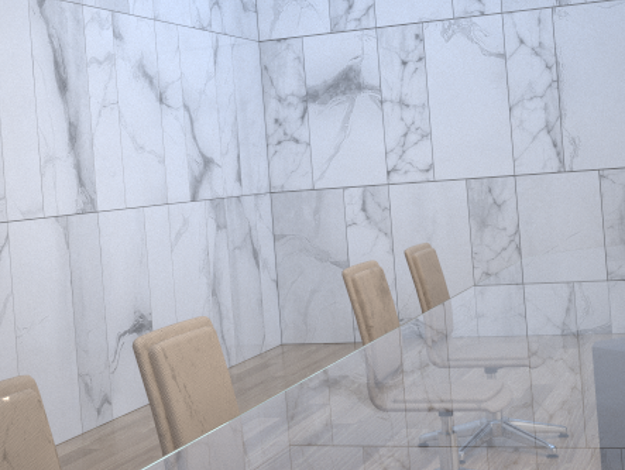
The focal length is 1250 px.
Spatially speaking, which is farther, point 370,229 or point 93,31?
point 370,229

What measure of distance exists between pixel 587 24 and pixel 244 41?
2650 mm

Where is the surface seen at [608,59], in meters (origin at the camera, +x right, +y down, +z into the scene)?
(2.20, -1.31, 9.38)

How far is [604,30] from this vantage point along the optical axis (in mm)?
9373

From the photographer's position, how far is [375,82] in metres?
9.95

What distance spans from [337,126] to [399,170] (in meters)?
0.62

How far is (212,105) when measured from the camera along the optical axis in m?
9.23

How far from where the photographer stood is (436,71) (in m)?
9.79

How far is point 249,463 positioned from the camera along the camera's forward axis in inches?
96.2

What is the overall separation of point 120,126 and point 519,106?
3.34 m

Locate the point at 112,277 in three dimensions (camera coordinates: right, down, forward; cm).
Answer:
(-122, 26, 760)

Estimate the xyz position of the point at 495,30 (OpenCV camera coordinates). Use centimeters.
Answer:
(141, -157, 963)

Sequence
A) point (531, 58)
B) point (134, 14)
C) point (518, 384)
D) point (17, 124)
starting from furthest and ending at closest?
point (531, 58)
point (134, 14)
point (17, 124)
point (518, 384)

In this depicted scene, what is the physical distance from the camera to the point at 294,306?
10.3 metres

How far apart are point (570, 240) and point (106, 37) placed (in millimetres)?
3948

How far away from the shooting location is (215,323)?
9.07 metres

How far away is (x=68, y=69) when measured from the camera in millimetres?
7200

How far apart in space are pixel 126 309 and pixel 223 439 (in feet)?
16.9

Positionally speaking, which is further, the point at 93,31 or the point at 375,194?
the point at 375,194

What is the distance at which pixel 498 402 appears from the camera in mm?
2884

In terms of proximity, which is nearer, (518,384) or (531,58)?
(518,384)

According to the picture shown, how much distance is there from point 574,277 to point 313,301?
4.74m

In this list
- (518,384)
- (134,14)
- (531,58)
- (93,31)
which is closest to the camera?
(518,384)
